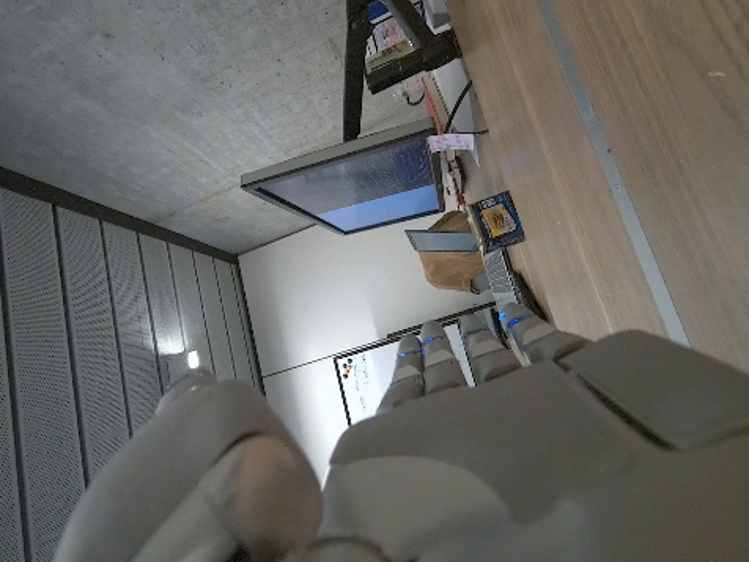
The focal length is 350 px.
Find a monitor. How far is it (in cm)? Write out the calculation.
Pixel: (361, 186)
Edges: (281, 206), (438, 164)
Span in pixels = √((438 - 281)² + (206 - 164)²) = 163 px
Real span ≈ 36.1 cm
Distance = focal length · real span / span in pixels = 350 · 36.1 / 163 = 77.5 cm
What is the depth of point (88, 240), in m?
1.572
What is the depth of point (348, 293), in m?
2.393
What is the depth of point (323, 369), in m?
2.369
